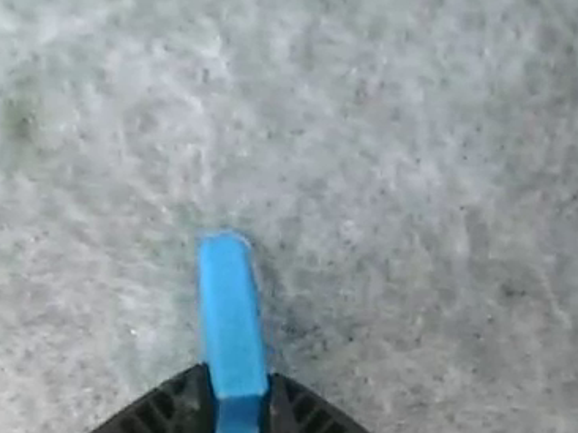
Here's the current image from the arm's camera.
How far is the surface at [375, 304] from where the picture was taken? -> 13 cm
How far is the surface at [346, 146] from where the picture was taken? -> 13 cm
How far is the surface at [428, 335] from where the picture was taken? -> 14 cm
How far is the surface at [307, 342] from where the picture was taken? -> 13 cm
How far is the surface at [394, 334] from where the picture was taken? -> 14 cm
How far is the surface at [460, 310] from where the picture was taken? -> 14 cm
